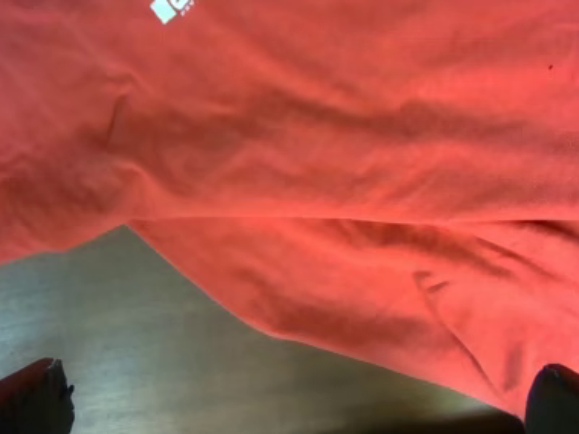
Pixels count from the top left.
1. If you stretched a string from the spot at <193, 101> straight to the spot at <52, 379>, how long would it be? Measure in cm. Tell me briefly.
Looks like 26.2cm.
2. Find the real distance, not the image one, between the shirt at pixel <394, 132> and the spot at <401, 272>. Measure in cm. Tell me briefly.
About 9.9cm apart.
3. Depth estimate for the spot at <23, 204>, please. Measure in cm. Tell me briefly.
Roughly 35.4cm from the viewpoint.
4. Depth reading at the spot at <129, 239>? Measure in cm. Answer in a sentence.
It's about 36.7cm away.
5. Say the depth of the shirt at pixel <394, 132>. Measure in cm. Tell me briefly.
Roughly 32.1cm.
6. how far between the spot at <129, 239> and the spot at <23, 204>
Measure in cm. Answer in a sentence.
It comes to 7.7cm.
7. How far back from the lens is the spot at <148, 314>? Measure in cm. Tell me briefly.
Roughly 38.3cm from the viewpoint.
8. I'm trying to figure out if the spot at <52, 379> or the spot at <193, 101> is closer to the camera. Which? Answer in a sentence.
The spot at <52, 379> is the nearer one.
